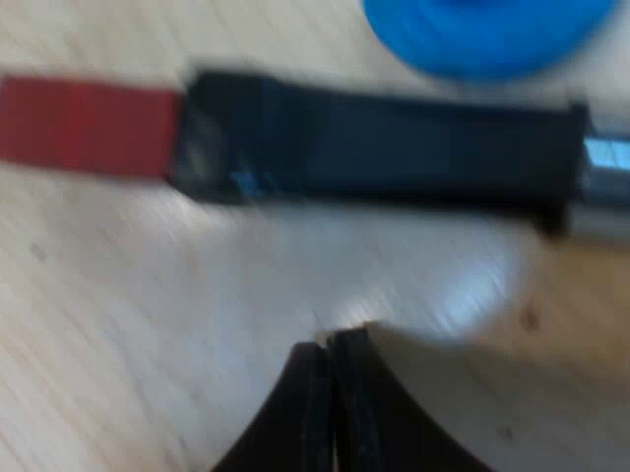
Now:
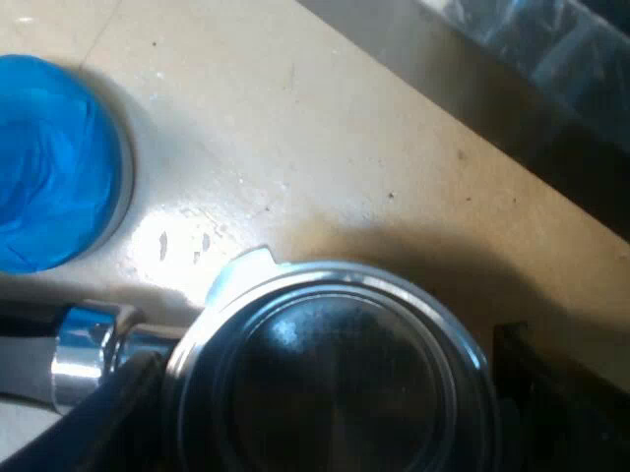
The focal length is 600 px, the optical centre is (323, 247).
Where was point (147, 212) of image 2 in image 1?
out of view
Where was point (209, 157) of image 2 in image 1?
out of view
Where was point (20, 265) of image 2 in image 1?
[476, 47]
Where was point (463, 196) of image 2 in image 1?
out of view
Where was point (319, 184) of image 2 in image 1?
out of view
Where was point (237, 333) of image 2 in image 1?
out of view
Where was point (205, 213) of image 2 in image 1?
out of view
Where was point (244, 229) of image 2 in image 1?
out of view
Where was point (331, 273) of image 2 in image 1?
out of view
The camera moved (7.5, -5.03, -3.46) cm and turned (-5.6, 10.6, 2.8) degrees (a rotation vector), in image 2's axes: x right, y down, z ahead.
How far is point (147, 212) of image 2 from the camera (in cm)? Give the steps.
Match in image 1: out of view, so can't triangulate
Estimated depth ≈ 14.8 cm
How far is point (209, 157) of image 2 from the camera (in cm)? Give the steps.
Match in image 1: out of view, so can't triangulate
Estimated depth ≈ 14.5 cm
